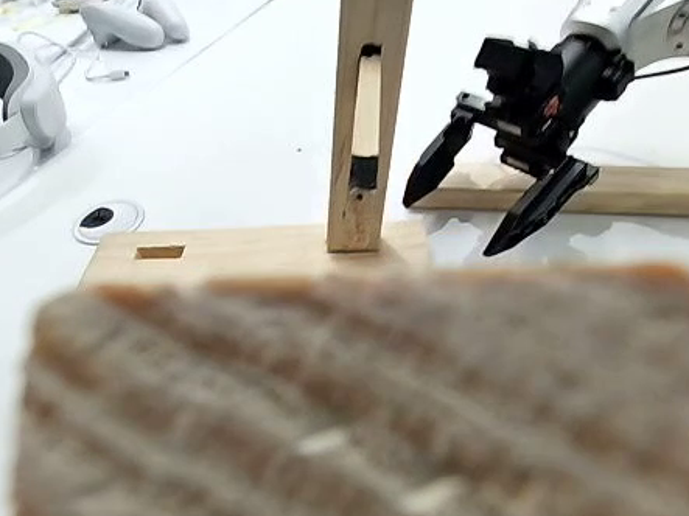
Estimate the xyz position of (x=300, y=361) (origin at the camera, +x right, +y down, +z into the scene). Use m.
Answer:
(-0.005, 0.012, 0.055)

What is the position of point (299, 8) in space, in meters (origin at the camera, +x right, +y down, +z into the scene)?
(-0.065, -0.356, 0.744)

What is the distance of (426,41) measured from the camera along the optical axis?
2.034 ft

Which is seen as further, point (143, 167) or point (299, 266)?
point (143, 167)

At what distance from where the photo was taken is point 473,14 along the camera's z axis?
663 mm

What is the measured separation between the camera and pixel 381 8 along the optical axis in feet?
0.797

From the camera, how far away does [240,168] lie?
0.456 m

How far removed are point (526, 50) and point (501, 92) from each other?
2.6 centimetres

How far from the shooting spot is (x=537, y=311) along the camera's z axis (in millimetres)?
54

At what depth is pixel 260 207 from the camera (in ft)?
1.337

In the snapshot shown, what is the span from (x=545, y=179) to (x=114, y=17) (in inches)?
25.23

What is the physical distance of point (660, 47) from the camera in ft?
1.054

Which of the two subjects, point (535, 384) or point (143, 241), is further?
point (143, 241)

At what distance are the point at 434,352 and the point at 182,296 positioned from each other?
3.1 cm

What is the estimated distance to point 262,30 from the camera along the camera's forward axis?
27.43 inches

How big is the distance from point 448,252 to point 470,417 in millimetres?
306

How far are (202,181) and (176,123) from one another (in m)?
0.121

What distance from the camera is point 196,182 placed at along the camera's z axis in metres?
0.444

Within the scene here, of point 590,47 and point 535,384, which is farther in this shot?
point 590,47

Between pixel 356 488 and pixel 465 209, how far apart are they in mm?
354

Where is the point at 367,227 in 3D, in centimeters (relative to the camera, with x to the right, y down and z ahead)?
(1.6, -2.0, 32.9)

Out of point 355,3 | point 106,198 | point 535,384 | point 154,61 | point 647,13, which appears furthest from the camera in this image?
point 154,61

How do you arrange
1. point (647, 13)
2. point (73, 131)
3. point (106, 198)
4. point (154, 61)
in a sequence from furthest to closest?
point (154, 61), point (73, 131), point (106, 198), point (647, 13)
